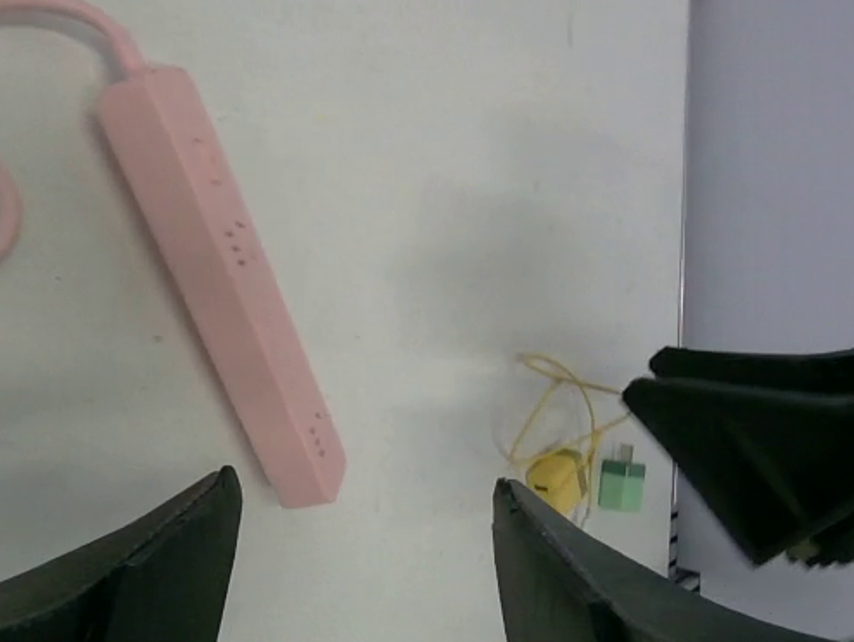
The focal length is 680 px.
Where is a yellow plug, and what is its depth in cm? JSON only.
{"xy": [557, 478], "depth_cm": 51.9}
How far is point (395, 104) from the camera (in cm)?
39.8
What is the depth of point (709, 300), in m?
0.788
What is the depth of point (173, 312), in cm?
30.7
